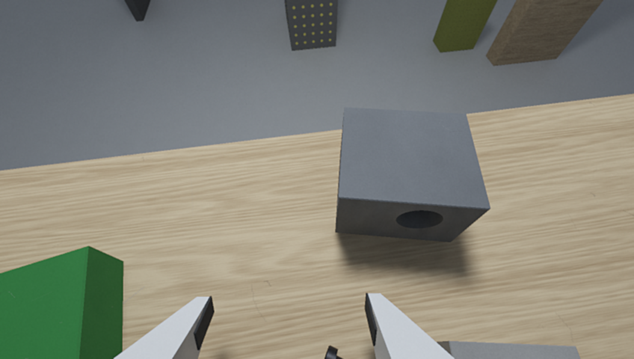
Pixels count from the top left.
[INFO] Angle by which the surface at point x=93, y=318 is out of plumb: 0°
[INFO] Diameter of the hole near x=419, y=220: 24 millimeters
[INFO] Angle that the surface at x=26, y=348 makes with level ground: 0°
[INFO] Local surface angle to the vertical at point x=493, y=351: 90°
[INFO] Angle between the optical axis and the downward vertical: 32°
